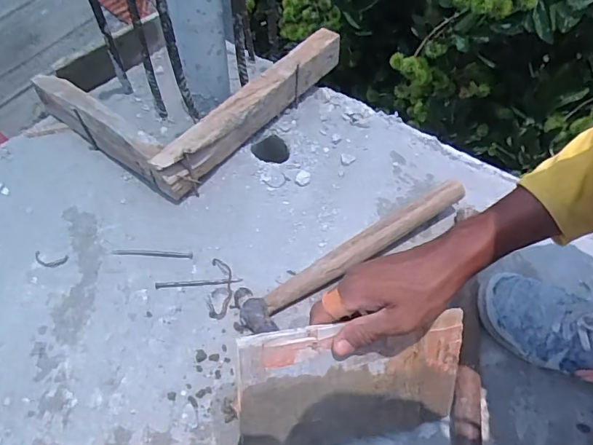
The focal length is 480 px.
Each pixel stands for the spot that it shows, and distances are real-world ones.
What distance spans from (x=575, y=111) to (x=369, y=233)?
35.45 inches

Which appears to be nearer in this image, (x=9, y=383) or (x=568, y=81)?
(x=9, y=383)

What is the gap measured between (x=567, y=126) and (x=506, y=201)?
3.129ft

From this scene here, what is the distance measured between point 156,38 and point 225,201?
0.363 metres

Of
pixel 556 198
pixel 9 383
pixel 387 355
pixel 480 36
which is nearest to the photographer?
pixel 556 198

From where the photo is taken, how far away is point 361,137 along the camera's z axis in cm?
75.0

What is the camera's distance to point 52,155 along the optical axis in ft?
2.338

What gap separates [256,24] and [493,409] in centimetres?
202.7

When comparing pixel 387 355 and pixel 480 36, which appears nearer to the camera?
pixel 387 355

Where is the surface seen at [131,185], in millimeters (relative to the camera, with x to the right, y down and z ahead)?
(-238, -53, 689)

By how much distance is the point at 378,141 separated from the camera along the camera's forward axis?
0.746 m

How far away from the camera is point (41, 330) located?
0.555 metres

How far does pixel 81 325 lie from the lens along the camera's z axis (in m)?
0.560

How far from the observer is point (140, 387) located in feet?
1.713

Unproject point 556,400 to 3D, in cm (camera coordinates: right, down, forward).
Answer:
(28.8, 19.6, 52.9)

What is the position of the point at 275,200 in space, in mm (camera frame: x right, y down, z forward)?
(-30, -31, 678)

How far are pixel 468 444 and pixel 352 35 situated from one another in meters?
1.428

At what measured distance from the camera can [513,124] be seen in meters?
1.332

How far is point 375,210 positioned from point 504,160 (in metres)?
0.767

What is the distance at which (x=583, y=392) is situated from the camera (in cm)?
52.9

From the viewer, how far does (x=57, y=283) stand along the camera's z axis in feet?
1.936

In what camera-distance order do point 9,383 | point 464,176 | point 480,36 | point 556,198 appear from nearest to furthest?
point 556,198 < point 9,383 < point 464,176 < point 480,36

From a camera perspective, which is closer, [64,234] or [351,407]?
[351,407]
